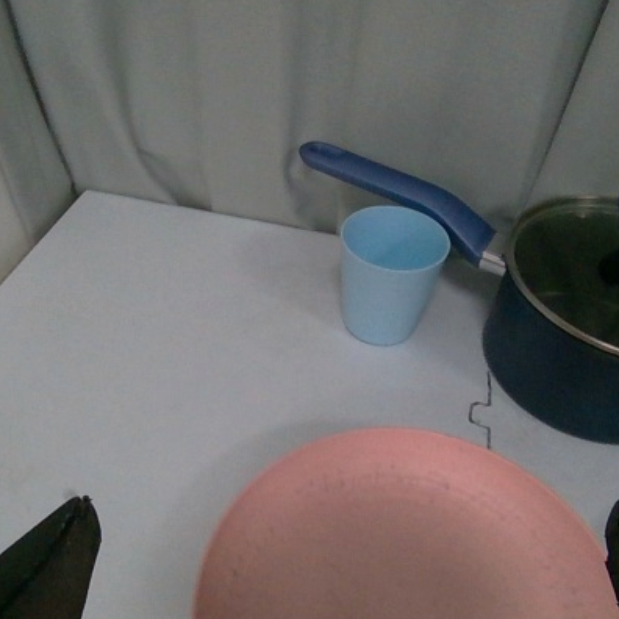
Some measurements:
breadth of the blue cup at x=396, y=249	0.067 meters
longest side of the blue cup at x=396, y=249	0.101 meters
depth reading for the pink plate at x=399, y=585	0.352 meters
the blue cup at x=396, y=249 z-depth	0.474 meters
